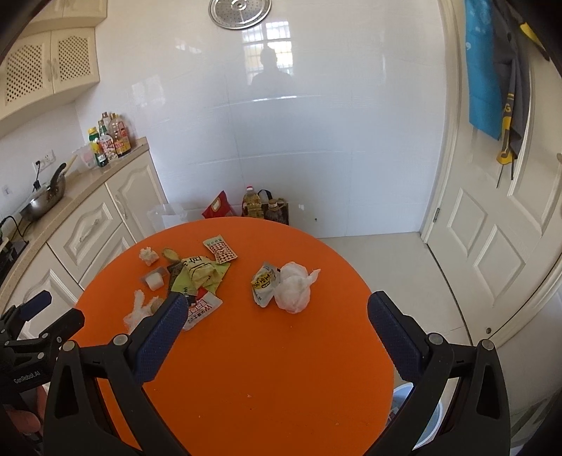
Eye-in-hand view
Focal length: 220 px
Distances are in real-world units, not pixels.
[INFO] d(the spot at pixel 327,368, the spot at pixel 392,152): 115 centimetres
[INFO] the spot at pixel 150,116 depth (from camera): 92 centimetres
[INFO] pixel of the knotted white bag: 293,288
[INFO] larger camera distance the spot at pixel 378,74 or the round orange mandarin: not in frame
